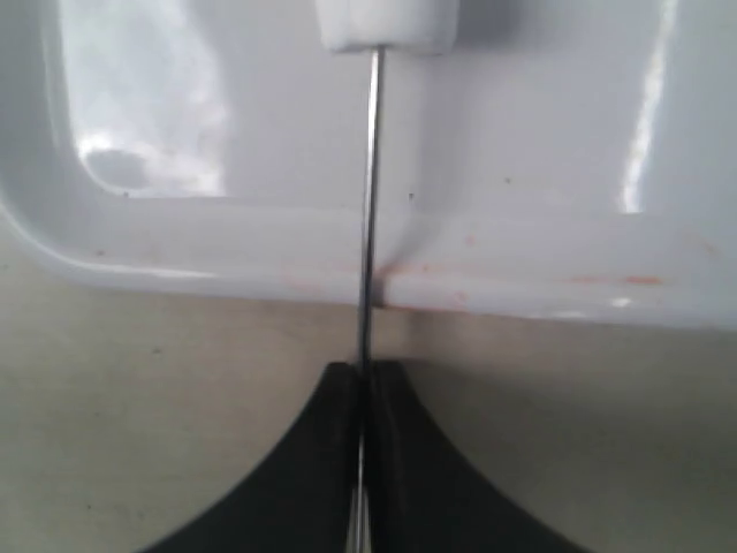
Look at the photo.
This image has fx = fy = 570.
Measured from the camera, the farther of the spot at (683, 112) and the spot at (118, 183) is the spot at (118, 183).
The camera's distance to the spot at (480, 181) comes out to 0.11 m.
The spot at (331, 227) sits 0.12 m from the camera.
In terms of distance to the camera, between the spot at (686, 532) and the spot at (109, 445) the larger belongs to the spot at (109, 445).
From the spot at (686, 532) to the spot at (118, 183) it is 0.15 m.
